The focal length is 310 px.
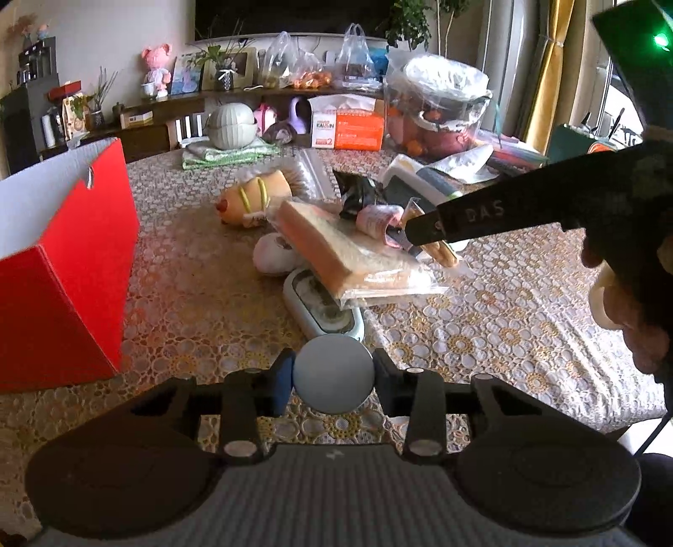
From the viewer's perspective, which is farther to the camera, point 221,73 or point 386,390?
point 221,73

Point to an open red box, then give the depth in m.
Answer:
(63,269), 0.121 m

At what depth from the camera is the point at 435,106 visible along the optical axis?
1.660 feet

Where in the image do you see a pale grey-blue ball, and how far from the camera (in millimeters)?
[333, 375], 115 millimeters

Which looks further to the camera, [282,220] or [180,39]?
[180,39]

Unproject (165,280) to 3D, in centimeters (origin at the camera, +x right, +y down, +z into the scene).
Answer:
(-14.7, -0.1, 24.7)

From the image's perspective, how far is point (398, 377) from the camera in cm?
9.8

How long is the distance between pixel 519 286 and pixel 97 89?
2609 millimetres

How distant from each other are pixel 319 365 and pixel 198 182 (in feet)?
1.293

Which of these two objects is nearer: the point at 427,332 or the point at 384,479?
the point at 384,479

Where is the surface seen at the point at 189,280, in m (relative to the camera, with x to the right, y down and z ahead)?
(-0.123, 0.000, 0.249)

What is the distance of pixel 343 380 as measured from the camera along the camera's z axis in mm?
115

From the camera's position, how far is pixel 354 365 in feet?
0.382

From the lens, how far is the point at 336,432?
0.529 feet

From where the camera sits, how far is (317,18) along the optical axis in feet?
4.368

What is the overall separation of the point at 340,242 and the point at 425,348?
9.5 cm

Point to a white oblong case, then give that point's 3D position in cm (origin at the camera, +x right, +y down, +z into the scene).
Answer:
(324, 312), at (-0.6, 2.1, 21.0)

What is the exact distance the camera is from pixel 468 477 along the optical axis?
4.9 centimetres

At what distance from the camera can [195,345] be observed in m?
0.199

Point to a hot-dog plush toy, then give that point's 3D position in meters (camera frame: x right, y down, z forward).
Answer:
(253, 198), at (-0.078, -0.080, 0.291)

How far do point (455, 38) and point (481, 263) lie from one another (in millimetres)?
1795
